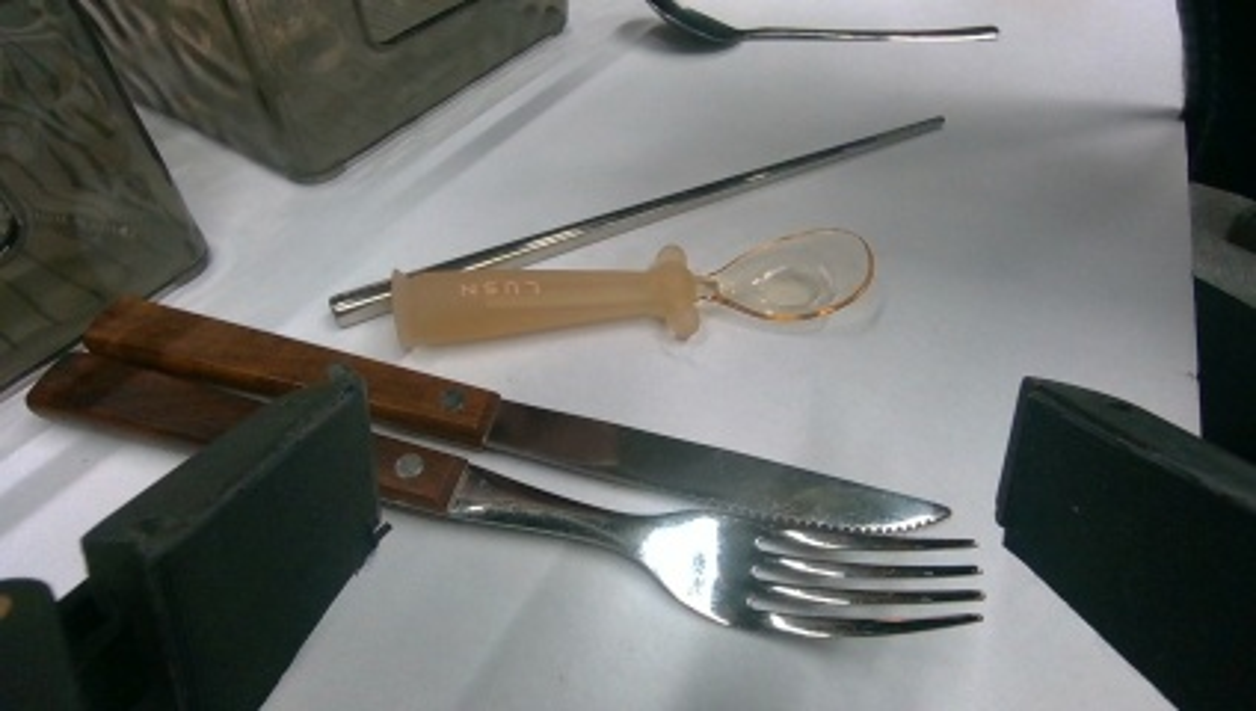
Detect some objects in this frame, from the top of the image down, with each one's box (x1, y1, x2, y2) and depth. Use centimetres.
1. clear plastic container: [0, 0, 207, 391], 14.6 cm
2. metal straw: [329, 116, 945, 326], 17.1 cm
3. knife with wooden handle: [83, 299, 948, 533], 14.8 cm
4. fork with wooden handle: [27, 353, 983, 637], 13.3 cm

